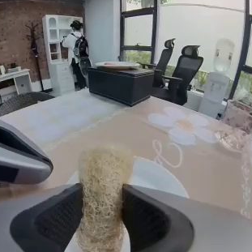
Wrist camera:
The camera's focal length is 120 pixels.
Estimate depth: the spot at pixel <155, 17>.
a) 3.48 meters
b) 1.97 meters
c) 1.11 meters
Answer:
b
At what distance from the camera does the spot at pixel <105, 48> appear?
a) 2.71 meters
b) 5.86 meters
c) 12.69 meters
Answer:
a
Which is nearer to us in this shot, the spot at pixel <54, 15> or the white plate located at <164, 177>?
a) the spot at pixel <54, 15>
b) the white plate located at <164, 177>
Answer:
b
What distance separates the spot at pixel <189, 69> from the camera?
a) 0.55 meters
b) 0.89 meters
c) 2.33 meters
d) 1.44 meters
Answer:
d
